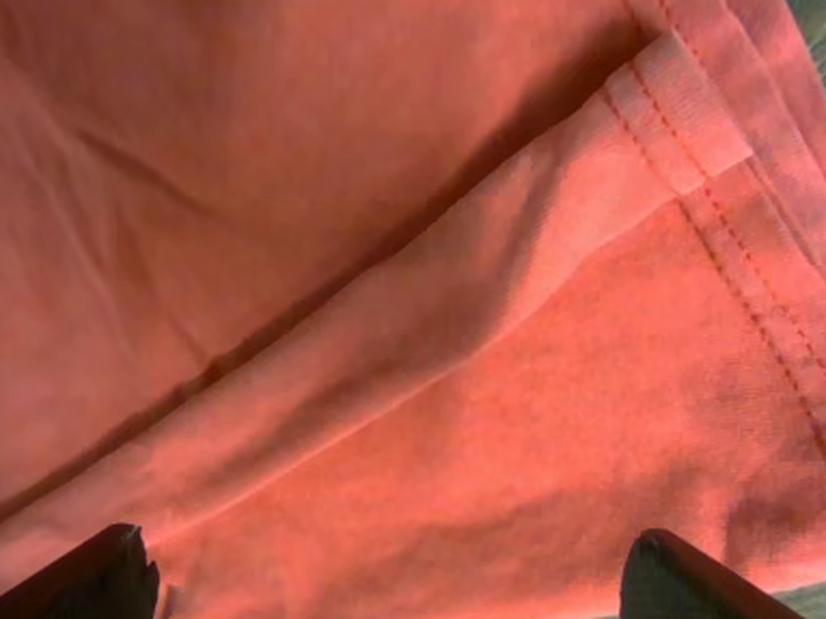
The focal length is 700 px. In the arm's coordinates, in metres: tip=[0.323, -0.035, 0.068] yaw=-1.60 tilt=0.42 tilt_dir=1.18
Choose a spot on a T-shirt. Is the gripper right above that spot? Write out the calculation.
T-shirt: pixel (309, 242)
Spot straight below the gripper: (515, 371)
Offset right in the picture ≈ -0.054 m
Offset up in the picture ≈ 0.025 m
Picture right, in the arm's axes = (cos(yaw), sin(yaw)) = (cos(-1.60), sin(-1.60)) = (-0.029, -1.000)
Picture up, in the arm's axes = (-sin(yaw), cos(yaw)) = (1.000, -0.029)
Move = offset right · picture right + offset up · picture up = -0.054 · (-0.029, -1.000) + 0.025 · (1.000, -0.029) = (0.027, 0.053) m
Target = tip + move = (0.323, -0.035) + (0.027, 0.053) = (0.350, 0.018) m
Distance to move = √(0.027² + 0.053²) = 0.059 m
Lined up (within 0.02 m)? 0.059 ≥ 0.02, so no
